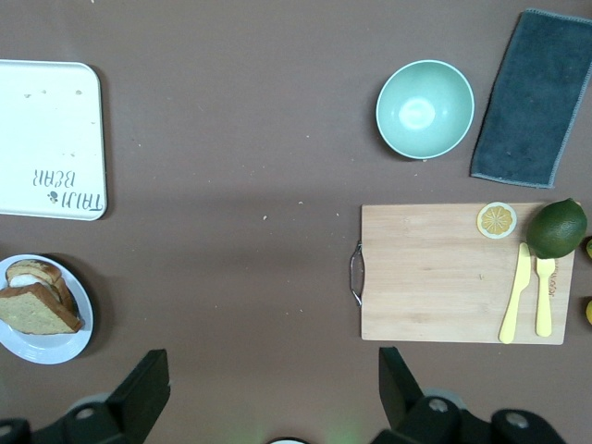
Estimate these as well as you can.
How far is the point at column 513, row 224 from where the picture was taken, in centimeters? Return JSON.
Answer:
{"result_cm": 55.1}
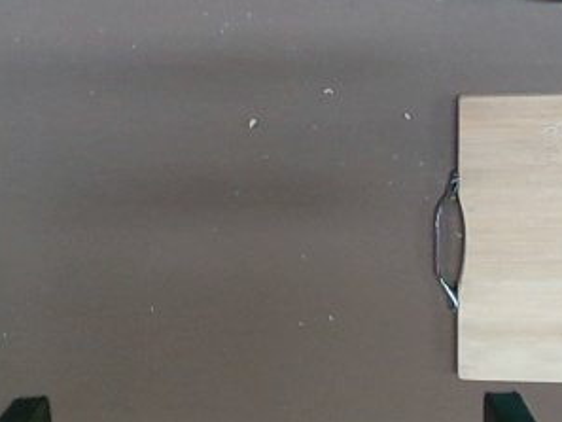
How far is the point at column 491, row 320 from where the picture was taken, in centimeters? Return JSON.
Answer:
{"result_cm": 59.2}
